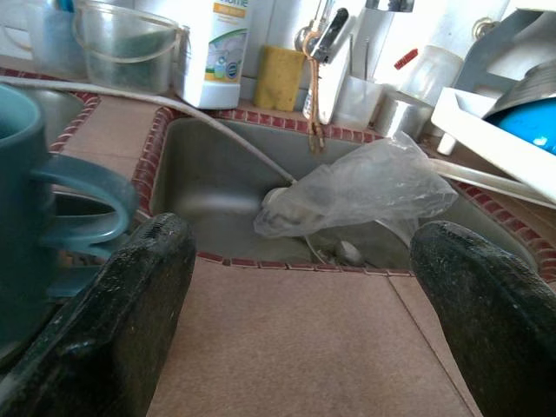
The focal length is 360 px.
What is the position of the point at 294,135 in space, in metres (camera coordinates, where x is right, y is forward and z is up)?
(0.021, 0.530, 0.110)

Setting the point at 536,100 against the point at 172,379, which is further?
the point at 536,100

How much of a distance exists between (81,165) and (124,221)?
25mm

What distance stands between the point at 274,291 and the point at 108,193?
0.119 metres

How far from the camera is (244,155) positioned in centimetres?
51.9

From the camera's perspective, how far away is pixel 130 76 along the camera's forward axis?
0.417 metres

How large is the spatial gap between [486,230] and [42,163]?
460mm

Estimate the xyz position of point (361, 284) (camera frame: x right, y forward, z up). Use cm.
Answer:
(5.4, 23.4, -5.1)

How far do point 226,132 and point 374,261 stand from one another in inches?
10.90

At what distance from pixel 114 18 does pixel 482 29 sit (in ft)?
1.817

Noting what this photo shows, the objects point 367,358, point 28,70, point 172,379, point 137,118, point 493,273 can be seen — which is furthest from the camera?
point 28,70

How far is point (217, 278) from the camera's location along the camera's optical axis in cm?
20.8

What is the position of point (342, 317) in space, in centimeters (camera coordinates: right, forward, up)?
(3.6, 20.5, -6.4)

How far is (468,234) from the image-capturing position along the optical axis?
87mm

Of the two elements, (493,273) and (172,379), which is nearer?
(493,273)

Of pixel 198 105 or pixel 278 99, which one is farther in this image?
pixel 278 99

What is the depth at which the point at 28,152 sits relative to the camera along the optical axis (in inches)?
4.09

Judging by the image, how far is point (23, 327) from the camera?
128mm

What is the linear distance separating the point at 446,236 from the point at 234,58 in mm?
435

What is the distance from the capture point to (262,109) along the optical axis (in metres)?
0.540

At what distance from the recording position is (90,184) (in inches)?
4.74

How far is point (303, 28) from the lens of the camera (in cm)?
52.8

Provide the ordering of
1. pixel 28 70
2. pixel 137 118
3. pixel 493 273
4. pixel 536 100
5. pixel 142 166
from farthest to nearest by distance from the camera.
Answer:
pixel 536 100 > pixel 28 70 > pixel 137 118 > pixel 142 166 > pixel 493 273
